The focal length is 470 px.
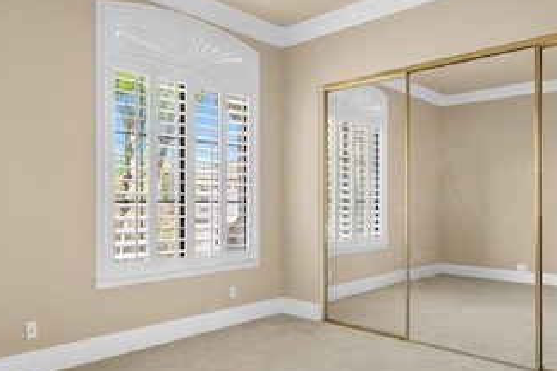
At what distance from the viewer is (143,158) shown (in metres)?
3.55

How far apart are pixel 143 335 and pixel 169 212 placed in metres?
1.01

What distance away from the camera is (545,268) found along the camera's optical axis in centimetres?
365

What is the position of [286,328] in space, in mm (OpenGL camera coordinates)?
(44, -1329, -4342)

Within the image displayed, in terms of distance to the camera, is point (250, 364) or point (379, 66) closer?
point (250, 364)

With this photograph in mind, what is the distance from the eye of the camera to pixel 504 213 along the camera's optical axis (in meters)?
3.86

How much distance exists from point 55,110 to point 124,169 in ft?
2.12

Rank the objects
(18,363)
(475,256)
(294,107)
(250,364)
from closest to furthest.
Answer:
(18,363), (250,364), (475,256), (294,107)

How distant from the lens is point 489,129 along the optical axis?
3948 millimetres

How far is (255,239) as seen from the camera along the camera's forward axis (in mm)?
4621

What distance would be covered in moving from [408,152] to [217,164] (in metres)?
1.64

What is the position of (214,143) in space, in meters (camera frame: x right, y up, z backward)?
(-0.60, 0.37, -4.20)

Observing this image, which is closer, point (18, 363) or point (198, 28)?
point (18, 363)

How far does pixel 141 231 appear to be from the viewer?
139 inches

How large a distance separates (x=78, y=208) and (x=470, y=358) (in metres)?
3.13

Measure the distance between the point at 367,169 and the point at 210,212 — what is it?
4.96 feet

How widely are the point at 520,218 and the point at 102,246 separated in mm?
3062

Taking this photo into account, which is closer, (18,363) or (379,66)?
(18,363)

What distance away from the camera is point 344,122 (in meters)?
4.68

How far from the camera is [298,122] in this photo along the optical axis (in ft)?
16.1

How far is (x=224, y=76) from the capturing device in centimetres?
433

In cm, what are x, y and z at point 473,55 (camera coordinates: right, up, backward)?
(142, 96, -392)

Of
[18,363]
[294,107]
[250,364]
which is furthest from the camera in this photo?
[294,107]
